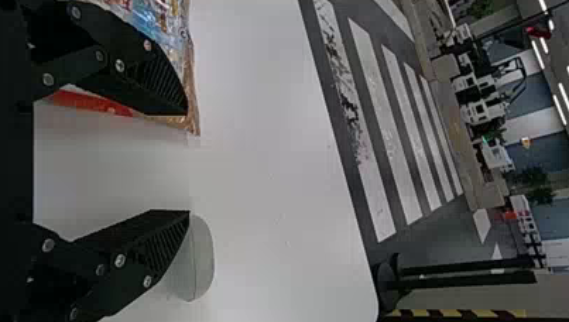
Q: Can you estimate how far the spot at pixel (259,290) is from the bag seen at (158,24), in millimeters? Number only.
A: 298
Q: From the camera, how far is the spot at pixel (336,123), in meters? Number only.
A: 2.313
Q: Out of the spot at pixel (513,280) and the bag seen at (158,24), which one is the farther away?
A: spot at pixel (513,280)
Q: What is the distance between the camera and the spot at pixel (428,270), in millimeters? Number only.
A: 2347
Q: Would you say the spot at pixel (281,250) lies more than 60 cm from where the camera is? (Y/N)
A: N
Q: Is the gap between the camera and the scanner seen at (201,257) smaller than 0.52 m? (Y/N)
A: Y
